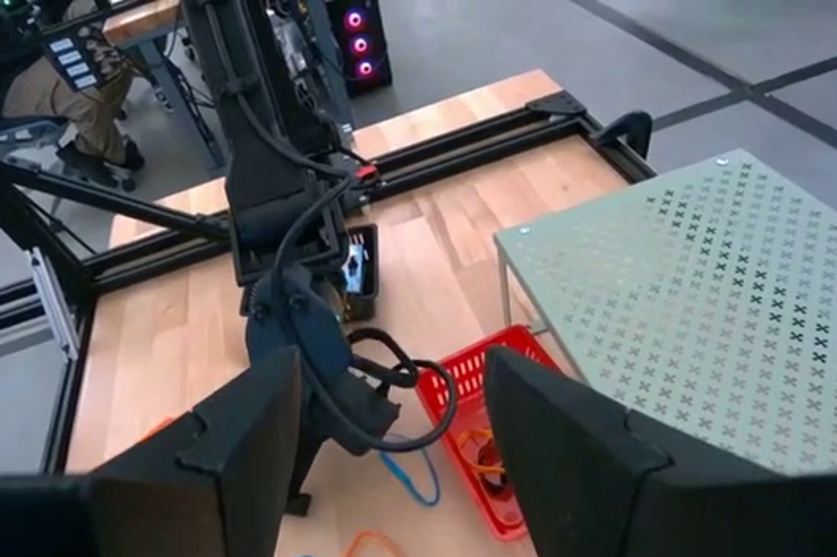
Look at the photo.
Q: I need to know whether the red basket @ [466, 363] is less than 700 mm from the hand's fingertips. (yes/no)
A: Yes.
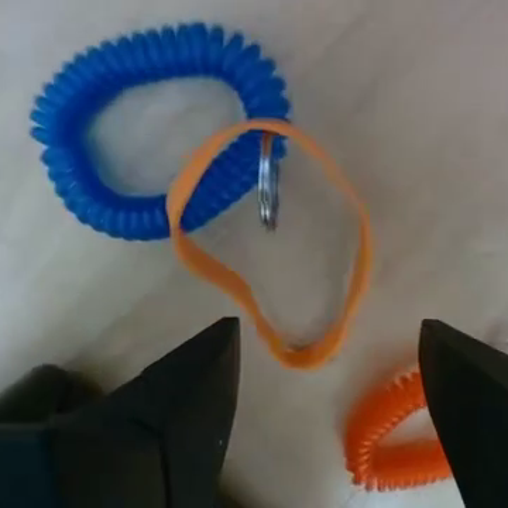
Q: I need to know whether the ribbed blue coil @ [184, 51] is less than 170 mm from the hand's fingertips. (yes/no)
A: Yes.
